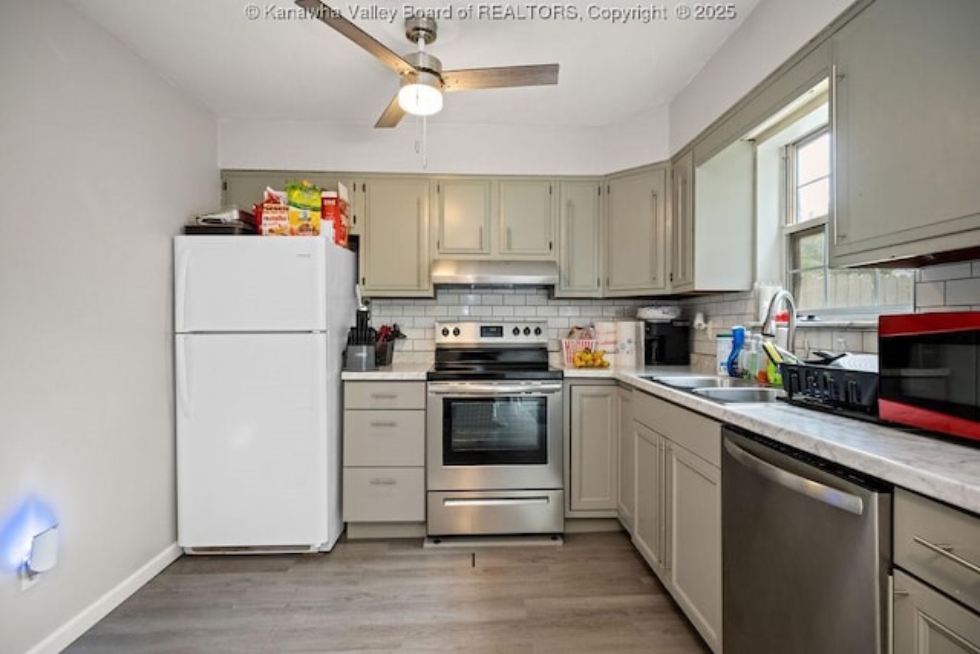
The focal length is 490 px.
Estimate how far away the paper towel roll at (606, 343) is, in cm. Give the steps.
Endpoints: (607, 320), (610, 367)
True size ≈ 30.8 cm
Size in the image = sqrt((610 - 607)^2 + (367 - 320)^2) = 47 px
Distance from the camera = focal length * true size / size in the image = 490 * 30.8 / 47 = 321.1 cm
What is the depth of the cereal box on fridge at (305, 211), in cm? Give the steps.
Endpoints: (304, 180), (304, 235)
True size ≈ 30.6 cm
Size in the image = 235 - 180 = 55 px
Distance from the camera = focal length * true size / size in the image = 490 * 30.6 / 55 = 272.6 cm
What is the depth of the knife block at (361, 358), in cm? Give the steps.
Endpoints: (344, 358), (375, 358)
True size ≈ 17.7 cm
Size in the image = 375 - 344 = 31 px
Distance from the camera = focal length * true size / size in the image = 490 * 17.7 / 31 = 279.8 cm
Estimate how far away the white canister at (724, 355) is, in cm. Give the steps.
Endpoints: (724, 332), (724, 375)
True size ≈ 22.4 cm
Size in the image = 375 - 332 = 43 px
Distance from the camera = focal length * true size / size in the image = 490 * 22.4 / 43 = 255.3 cm
